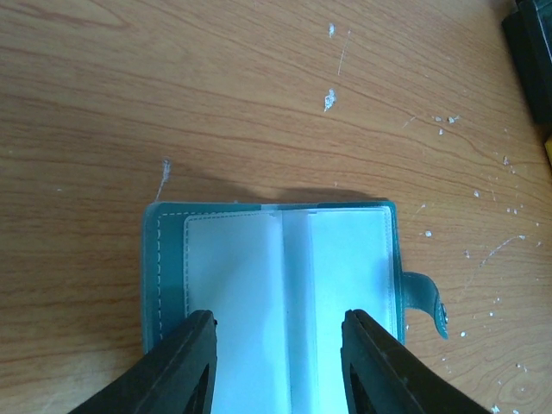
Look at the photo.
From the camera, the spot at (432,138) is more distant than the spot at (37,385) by 119 mm.
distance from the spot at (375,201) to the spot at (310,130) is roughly 53 mm
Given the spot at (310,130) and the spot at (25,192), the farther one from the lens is the spot at (310,130).
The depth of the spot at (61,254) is 109 mm.
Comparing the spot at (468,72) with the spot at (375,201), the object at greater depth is the spot at (468,72).
